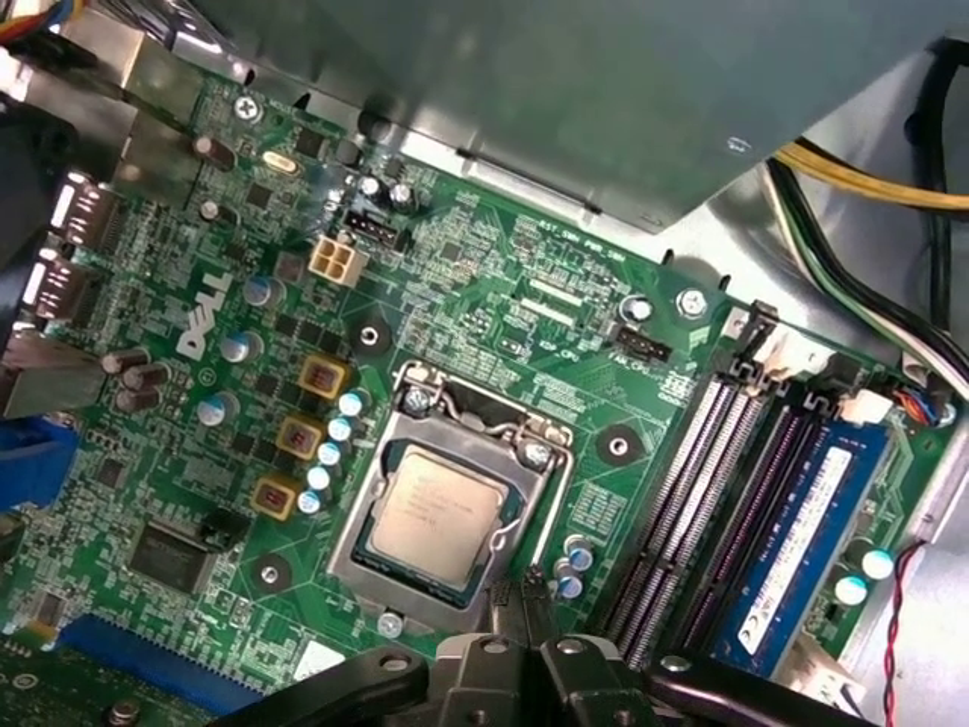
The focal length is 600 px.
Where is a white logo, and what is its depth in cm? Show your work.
Position in the image: (209, 303)
Endpoints: (186, 357), (217, 278)
Apparent span = √((217 - 186)² + (357 - 278)²) = 85 px
True span ≈ 2.4 cm
Distance from the camera = focal length · true span / apparent span = 600 · 2.4 / 85 = 16.9 cm
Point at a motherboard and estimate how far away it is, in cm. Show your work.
Position in the image: (391, 393)
Endpoints: (97, 397), (911, 512)
Apparent span = √((911 - 97)² + (512 - 397)²) = 822 px
True span ≈ 23.2 cm
Distance from the camera = focal length · true span / apparent span = 600 · 23.2 / 822 = 16.9 cm
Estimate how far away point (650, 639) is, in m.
0.166
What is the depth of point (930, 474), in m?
0.162
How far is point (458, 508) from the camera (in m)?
0.163
